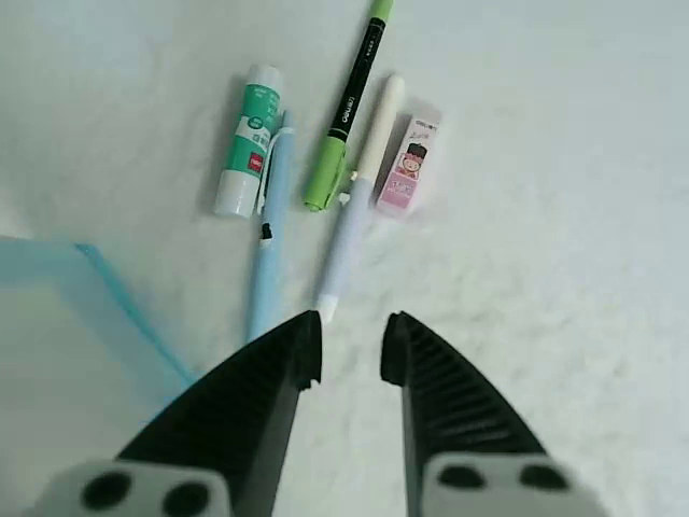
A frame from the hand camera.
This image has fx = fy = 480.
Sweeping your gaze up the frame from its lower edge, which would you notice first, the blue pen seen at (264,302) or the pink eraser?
the blue pen
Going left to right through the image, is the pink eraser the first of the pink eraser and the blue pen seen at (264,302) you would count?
no
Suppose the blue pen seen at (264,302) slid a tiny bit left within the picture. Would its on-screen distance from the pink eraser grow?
yes
